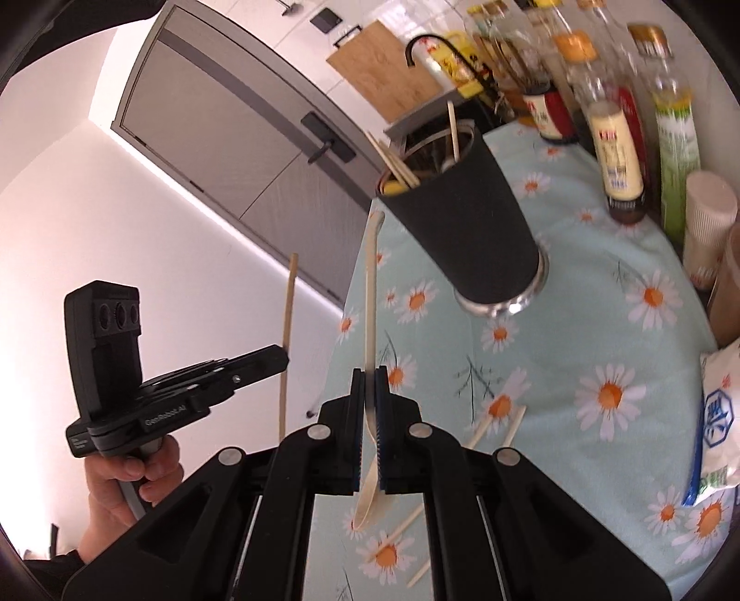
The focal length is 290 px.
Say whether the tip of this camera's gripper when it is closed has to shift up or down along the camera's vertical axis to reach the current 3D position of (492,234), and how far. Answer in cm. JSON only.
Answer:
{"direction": "up", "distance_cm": 9.6}

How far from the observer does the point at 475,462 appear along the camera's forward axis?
0.071m

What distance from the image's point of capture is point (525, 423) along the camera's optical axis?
195 mm

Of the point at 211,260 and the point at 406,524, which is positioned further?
the point at 211,260

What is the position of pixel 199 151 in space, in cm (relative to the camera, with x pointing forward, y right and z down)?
(109.7, -85.0, -78.7)

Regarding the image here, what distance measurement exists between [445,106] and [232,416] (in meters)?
1.650

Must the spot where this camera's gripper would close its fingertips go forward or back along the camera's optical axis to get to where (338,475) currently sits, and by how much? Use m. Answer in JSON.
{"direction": "back", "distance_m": 0.061}

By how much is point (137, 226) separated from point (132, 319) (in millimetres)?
1398

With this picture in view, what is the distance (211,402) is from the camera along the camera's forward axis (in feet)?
0.460

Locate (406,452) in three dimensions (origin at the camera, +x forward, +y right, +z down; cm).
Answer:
(7.6, 1.2, 4.3)

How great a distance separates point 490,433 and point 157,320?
1.393 m

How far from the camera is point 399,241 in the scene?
0.492 m

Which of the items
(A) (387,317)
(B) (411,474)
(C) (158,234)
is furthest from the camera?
(C) (158,234)

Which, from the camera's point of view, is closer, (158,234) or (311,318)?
(158,234)

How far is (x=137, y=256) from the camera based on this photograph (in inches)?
41.10

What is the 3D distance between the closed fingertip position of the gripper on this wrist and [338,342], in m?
0.321

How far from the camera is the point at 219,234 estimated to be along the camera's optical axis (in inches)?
57.07

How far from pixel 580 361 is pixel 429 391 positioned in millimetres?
156

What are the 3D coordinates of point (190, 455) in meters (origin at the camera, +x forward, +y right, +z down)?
(0.991, -0.815, 0.684)

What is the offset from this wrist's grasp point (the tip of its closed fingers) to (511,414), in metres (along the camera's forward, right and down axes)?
(0.079, 0.123, 0.056)

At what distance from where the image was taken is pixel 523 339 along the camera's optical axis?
0.239 metres

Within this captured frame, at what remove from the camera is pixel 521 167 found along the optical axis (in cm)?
36.8

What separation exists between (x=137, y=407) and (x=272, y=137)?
4.168 feet

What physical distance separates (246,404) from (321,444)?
1469mm

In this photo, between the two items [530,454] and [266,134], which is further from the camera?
[266,134]

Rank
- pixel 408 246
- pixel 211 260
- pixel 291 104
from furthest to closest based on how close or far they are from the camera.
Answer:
pixel 211 260
pixel 291 104
pixel 408 246

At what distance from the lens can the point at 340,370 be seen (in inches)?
15.89
